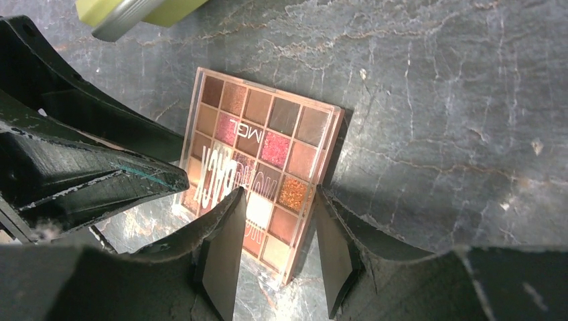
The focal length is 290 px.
axial distance tip to the eyeshadow palette ... 3.6 cm
the eyeshadow palette left/right of gripper ... left
